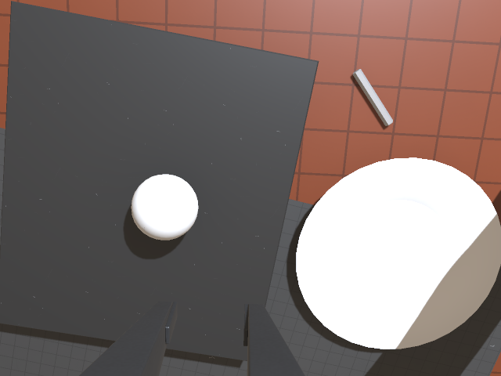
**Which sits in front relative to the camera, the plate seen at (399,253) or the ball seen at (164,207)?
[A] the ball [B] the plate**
A

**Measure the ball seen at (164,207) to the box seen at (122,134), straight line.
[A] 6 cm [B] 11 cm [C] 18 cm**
A

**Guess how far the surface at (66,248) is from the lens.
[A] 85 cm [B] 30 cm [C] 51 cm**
B

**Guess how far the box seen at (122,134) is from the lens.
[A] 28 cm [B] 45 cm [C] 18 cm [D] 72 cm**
A

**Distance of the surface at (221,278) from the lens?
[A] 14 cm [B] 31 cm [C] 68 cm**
B

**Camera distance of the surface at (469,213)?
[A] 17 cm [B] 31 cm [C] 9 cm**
B

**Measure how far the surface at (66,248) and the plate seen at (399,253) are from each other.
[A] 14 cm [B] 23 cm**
B

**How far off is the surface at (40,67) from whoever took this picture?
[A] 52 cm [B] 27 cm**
B

